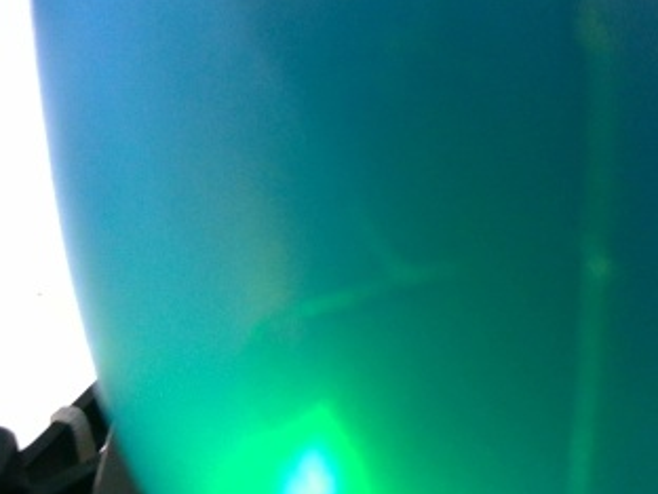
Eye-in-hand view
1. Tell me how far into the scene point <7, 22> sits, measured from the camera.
0.28 m.
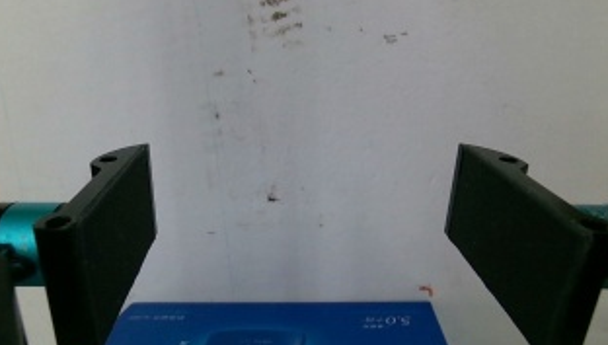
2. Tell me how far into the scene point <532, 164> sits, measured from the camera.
0.31 m.
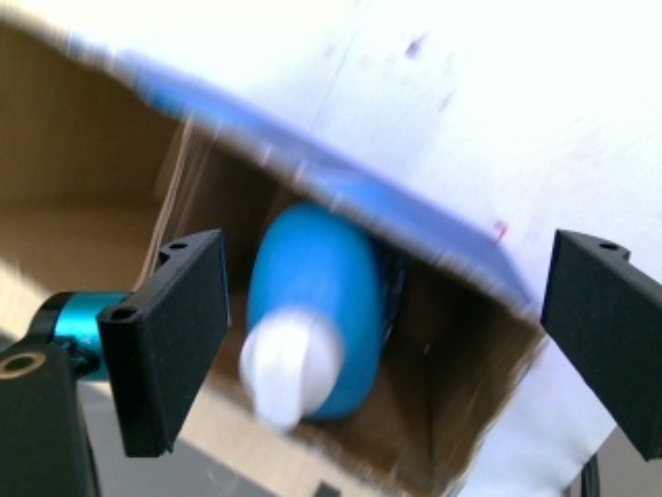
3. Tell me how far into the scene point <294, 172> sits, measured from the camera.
0.16 m.
